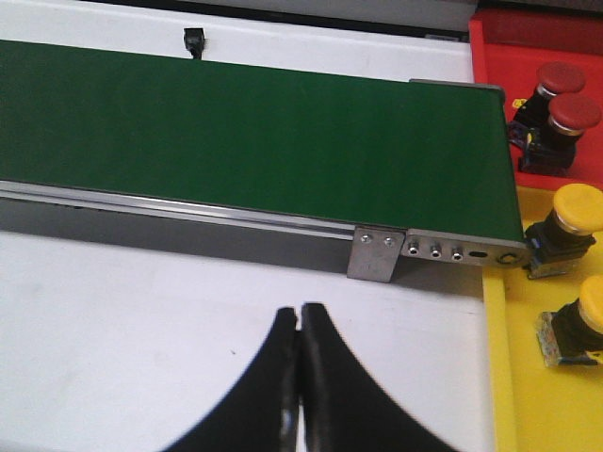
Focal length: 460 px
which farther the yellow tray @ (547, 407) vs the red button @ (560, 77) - the red button
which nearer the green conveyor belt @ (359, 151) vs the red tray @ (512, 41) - the green conveyor belt
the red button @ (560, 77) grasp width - 3.5 cm
